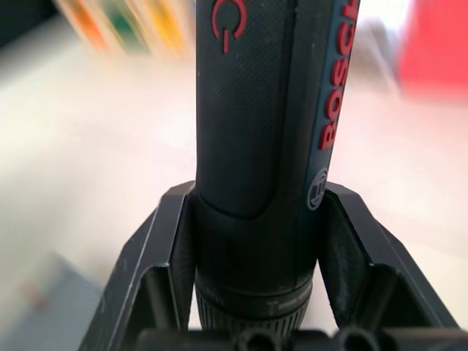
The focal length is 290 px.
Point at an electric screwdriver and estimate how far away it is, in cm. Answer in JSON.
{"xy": [273, 56], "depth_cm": 5.5}
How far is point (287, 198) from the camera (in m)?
0.066
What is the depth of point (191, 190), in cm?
8.3
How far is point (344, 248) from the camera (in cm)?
6.8
